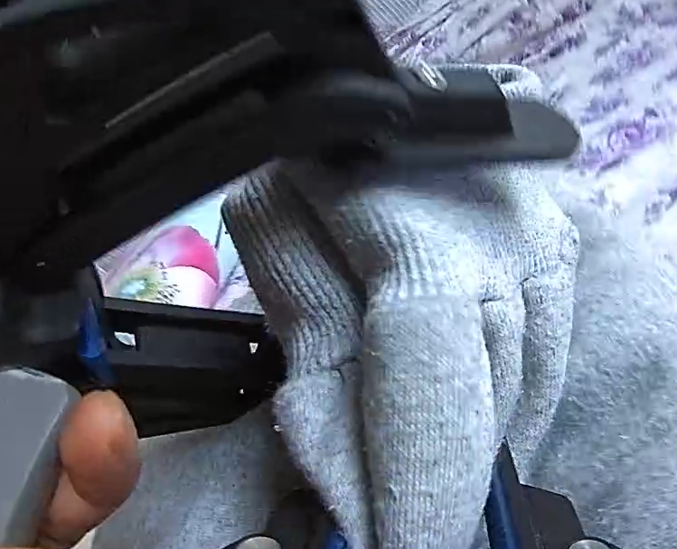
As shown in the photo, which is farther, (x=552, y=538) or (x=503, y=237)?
(x=503, y=237)

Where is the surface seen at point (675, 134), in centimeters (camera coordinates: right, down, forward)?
(17.4, -7.7, 24.8)

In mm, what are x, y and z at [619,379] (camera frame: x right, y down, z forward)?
(59, 22, 106)

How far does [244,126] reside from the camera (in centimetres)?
6.5

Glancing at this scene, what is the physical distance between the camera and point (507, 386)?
0.096 metres

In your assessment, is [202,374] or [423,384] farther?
[202,374]

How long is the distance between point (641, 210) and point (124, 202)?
216mm

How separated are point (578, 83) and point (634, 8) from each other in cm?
16.7

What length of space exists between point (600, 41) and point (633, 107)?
229 millimetres

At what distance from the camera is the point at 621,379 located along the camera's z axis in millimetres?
106

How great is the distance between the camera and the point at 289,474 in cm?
11.2

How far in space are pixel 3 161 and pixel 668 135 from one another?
0.297 meters

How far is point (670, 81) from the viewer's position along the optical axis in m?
0.307

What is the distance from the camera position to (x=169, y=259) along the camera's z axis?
63.3 cm

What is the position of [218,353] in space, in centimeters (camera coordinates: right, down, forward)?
(-2.8, 1.8, 12.7)

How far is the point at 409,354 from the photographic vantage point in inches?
3.24

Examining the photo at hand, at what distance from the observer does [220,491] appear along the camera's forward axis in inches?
4.80

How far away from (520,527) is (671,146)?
0.240 metres

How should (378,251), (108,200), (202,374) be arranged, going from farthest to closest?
(202,374)
(378,251)
(108,200)

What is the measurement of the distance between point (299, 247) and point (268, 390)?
0.155ft

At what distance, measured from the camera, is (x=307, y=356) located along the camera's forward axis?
0.094 metres

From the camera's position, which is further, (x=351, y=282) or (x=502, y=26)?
(x=502, y=26)

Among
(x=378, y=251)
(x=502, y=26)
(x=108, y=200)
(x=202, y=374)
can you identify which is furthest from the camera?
(x=502, y=26)
